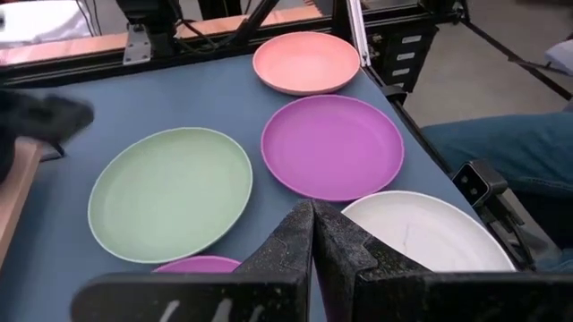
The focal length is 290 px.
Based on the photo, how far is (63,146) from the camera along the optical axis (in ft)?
1.423

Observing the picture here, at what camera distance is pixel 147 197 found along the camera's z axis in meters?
0.367

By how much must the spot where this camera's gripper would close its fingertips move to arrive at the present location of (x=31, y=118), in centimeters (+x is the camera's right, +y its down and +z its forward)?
(-21.1, -5.4, 11.4)

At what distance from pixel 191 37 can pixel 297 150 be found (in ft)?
1.269

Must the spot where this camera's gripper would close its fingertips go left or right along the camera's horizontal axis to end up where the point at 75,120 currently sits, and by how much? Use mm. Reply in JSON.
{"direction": "left", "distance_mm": 186}

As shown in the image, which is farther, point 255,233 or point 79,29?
point 79,29

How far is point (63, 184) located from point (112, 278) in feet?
1.500

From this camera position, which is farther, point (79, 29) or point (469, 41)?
point (469, 41)

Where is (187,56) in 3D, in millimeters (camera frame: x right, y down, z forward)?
(-197, -208, 561)

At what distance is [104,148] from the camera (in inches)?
17.00

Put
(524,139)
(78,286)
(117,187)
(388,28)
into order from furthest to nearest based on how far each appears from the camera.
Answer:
(388,28) > (524,139) > (117,187) > (78,286)

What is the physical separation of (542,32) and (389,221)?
8.777 ft

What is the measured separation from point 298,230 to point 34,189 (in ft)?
1.526

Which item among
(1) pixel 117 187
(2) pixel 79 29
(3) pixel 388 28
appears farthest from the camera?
(2) pixel 79 29

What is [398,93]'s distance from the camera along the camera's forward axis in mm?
491

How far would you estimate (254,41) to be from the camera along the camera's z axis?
59.1 cm

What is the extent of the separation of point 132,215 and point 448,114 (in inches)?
65.33

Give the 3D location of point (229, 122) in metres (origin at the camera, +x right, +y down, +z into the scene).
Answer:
(-0.094, -0.064, 0.460)

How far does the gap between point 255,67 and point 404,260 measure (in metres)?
0.497

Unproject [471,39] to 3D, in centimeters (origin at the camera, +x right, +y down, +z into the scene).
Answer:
(131.2, -89.1, 206.2)

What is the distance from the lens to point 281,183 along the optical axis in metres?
0.382

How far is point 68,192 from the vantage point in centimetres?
38.2

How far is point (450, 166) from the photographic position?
0.395 meters

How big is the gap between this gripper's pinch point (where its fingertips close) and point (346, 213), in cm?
23.1

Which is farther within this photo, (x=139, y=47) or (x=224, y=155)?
(x=139, y=47)

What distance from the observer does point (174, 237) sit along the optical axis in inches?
13.04

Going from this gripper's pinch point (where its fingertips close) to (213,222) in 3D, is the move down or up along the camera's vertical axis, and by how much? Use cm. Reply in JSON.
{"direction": "down", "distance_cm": 5.0}
